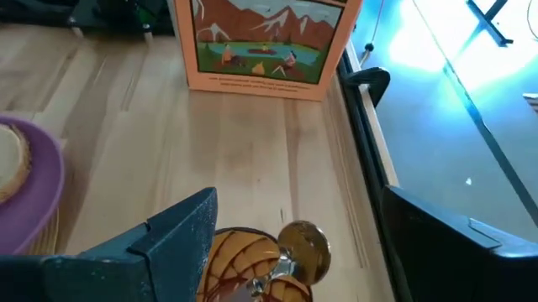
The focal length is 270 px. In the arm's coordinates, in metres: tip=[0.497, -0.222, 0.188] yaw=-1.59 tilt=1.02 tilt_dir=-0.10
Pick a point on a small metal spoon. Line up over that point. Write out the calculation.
Small metal spoon: pixel (303, 246)
Going straight down, the gripper lands at: (277, 251)
Offset right in the picture ≈ 0.010 m
Offset up in the picture ≈ -0.004 m
Picture right, in the arm's axes = (cos(yaw), sin(yaw)) = (cos(-1.59), sin(-1.59)) = (-0.019, -1.000)
Picture up, in the arm's axes = (-sin(yaw), cos(yaw)) = (1.000, -0.019)
Move = offset right × picture right + offset up × picture up = 0.010 × (-0.019, -1.000) + (-0.004) × (1.000, -0.019) = (-0.004, -0.010) m
Target = tip + move = (0.497, -0.222) + (-0.004, -0.010) = (0.493, -0.232) m
Length of the move = √((-0.004)² + (-0.010)²) = 0.011 m
Lined up already (within 0.02 m)? 0.011 < 0.02, so yes
